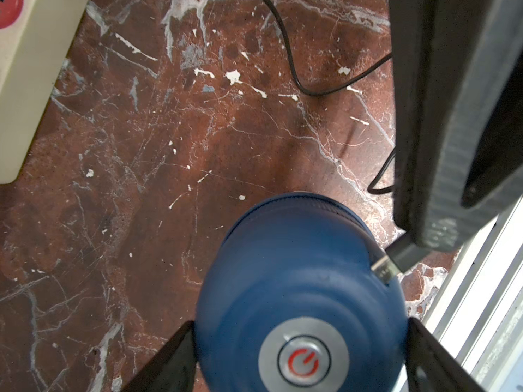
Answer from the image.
Question: How far away from the fingertips is the beige power strip? Answer in cm. A rough figure will do. Tell me briefly.
Answer: Around 22cm to the beige power strip.

